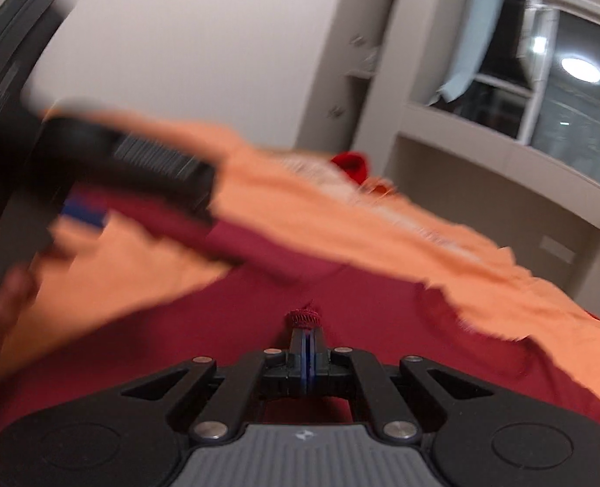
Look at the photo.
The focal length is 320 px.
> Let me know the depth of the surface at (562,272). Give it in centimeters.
154.4 cm.
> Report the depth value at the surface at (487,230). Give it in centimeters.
189.7 cm.
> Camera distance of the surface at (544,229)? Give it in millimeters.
1625 mm.
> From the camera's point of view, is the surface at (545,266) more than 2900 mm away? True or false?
False.
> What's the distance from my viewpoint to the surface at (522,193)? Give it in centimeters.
170.0 cm.
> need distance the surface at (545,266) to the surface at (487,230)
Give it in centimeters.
47.7 cm.
